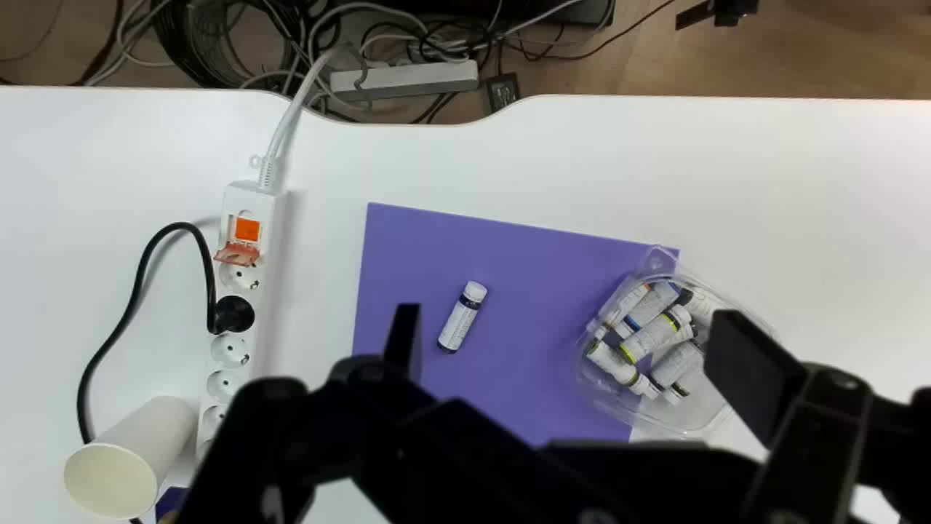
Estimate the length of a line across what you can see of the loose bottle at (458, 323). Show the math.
Physical size ≈ 8.1 cm
Opposite edges: (445, 351), (479, 283)
Size in the image = √((479 - 445)² + (351 - 283)²) = 76 px
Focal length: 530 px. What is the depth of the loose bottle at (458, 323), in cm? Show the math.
Depth = focal length × physical size / size in the image = 530 × 8.1 / 76 = 56.5 cm
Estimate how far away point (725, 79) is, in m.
1.243
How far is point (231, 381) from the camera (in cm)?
56.7
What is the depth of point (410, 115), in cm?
120.8
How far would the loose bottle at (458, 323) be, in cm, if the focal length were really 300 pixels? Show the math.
Depth = focal length × physical size / size in the image = 300 × 8.1 / 76 = 32.0 cm
